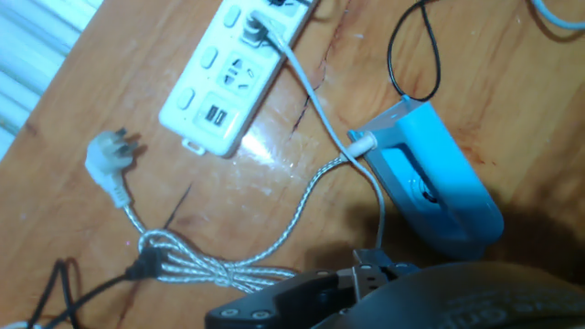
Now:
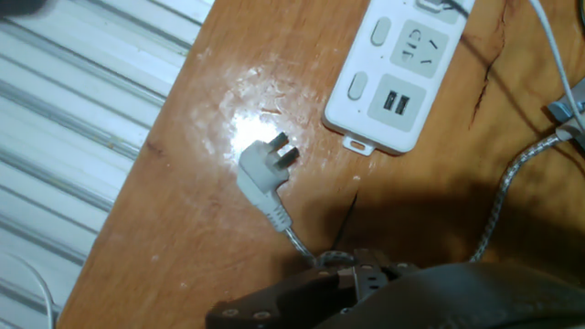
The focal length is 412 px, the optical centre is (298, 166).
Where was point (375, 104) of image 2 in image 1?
[199, 115]
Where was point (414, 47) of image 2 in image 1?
[235, 74]
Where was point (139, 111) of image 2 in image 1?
[24, 97]
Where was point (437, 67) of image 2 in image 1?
[251, 91]
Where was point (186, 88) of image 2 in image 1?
[62, 84]
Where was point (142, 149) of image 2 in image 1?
[22, 128]
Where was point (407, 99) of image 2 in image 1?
[225, 113]
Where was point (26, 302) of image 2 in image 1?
out of view
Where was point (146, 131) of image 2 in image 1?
[27, 114]
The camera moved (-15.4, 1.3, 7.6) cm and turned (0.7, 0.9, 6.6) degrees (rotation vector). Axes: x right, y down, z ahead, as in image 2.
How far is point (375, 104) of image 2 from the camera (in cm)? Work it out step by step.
Same point in image 1: (199, 115)
Lens distortion: small
Corrected for the turn = (199, 115) rotated by (-0.7, -0.9, -6.6) degrees = (187, 132)
Disparity in x = 187 - 375 = -188 px
Pixels from centre = 187 - 298 = -111 px
Depth = (focal length · move right - pixels from centre · move ahead) / disparity = (412 · (-15.4) - (-111) · 7.6) / (-188) = (-6344.8 - (-843.6)) / (-188) = -5501.2 / (-188) = 29.3 cm
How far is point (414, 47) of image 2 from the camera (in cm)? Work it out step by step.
Same point in image 1: (235, 74)
Lens distortion: small
Corrected for the turn = (235, 74) rotated by (-0.7, -0.9, -6.6) degrees = (219, 87)
Disparity in x = 219 - 414 = -195 px
Pixels from centre = 219 - 298 = -79 px
Depth = (focal length · move right - pixels from centre · move ahead) / disparity = (412 · (-15.4) - (-79) · 7.6) / (-195) = (-6344.8 - (-600.4)) / (-195) = -5744.4 / (-195) = 29.5 cm
